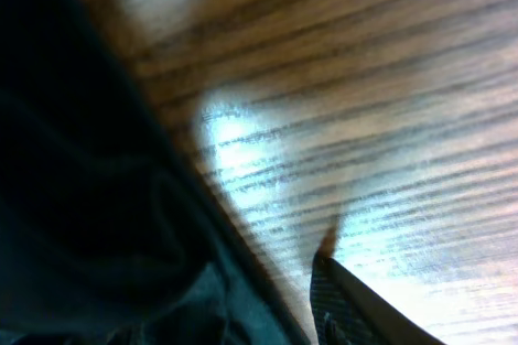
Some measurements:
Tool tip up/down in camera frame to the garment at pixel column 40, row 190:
Up
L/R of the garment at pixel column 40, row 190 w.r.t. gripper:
Left
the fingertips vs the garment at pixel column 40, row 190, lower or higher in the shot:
Lower
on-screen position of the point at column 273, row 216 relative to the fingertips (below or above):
Above
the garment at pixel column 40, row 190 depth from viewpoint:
2.5in
